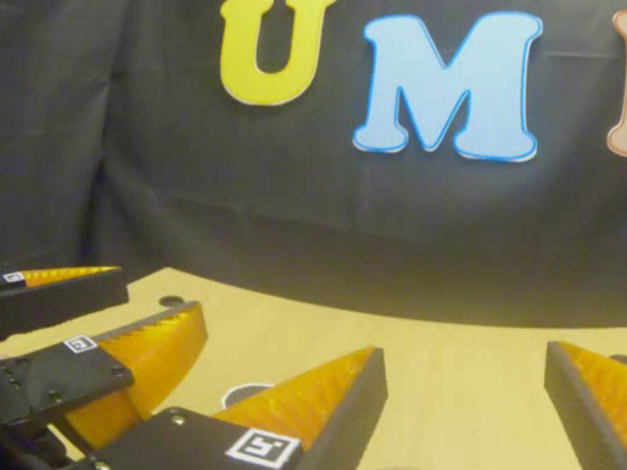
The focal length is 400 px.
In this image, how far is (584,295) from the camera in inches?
23.51

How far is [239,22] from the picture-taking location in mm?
831

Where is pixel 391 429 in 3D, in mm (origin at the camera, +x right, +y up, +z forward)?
(72, -283, 443)

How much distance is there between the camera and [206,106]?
3.003 ft

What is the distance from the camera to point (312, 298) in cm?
89.3

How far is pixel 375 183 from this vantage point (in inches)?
29.50

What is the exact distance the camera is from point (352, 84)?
72.9cm

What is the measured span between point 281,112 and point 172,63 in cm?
42.6

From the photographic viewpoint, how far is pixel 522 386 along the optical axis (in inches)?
18.87

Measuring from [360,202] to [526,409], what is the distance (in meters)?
0.522

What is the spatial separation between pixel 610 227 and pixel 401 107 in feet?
1.544

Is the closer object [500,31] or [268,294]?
[500,31]

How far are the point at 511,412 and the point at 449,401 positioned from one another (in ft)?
0.285

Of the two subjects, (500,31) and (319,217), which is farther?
(319,217)

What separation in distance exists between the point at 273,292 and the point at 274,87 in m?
0.529

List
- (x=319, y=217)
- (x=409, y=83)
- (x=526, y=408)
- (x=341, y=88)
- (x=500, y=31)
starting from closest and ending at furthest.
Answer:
(x=526, y=408), (x=500, y=31), (x=409, y=83), (x=341, y=88), (x=319, y=217)

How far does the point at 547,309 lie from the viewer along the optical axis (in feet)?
2.103

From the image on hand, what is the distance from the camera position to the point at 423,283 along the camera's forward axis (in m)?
0.752

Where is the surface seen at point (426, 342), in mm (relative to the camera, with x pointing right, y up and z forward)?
(182, -217, 644)

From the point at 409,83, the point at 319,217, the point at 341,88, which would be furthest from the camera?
the point at 319,217

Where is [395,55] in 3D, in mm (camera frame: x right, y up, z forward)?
(137, 389, 671)

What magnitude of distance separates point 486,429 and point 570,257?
39.6 cm

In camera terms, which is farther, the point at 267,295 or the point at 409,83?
the point at 267,295
